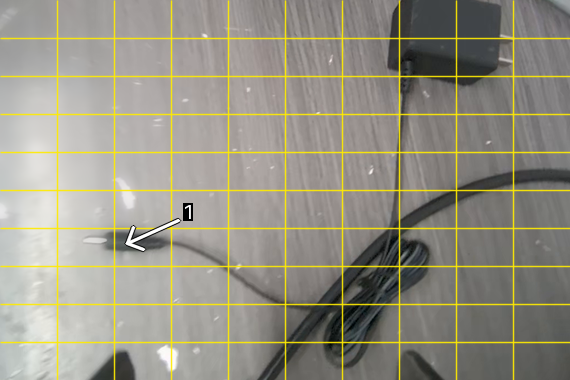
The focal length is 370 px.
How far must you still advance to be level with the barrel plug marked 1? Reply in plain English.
81 mm or so.
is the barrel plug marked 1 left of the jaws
Yes
